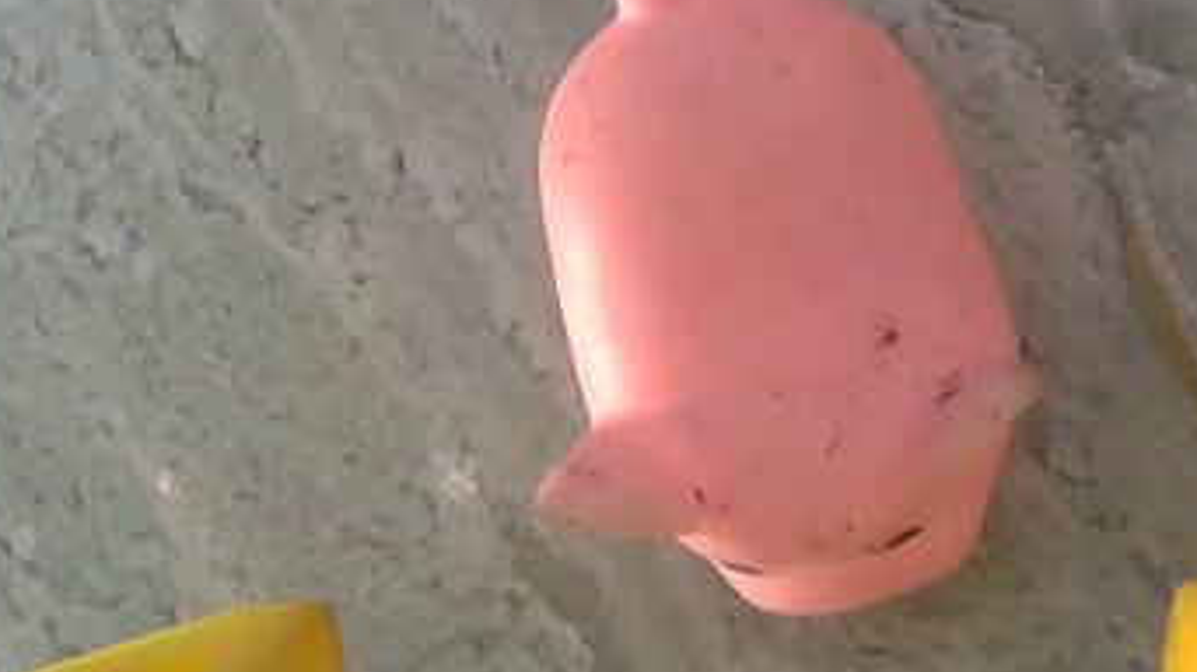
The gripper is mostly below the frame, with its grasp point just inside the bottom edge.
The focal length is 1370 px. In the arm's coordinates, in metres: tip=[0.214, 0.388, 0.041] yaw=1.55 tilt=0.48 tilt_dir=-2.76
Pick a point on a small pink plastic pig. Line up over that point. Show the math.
Small pink plastic pig: pixel (810, 386)
Going straight down, the gripper lands at: (766, 637)
Offset right in the image ≈ 0.005 m
Offset up in the image ≈ 0.019 m
Image right, in the arm's axes = (cos(yaw), sin(yaw)) = (cos(1.55), sin(1.55)) = (0.021, 1.000)
Image up, in the arm's axes = (-sin(yaw), cos(yaw)) = (-1.000, 0.021)
Move = offset right × image right + offset up × image up = 0.005 × (0.021, 1.000) + 0.019 × (-1.000, 0.021) = (-0.019, 0.005) m
Target = tip + move = (0.214, 0.388) + (-0.019, 0.005) = (0.195, 0.393) m
Length of the move = √((-0.019)² + 0.005²) = 0.01965 m
Already lined up (within 0.02 m)? 0.01965 < 0.02, so yes
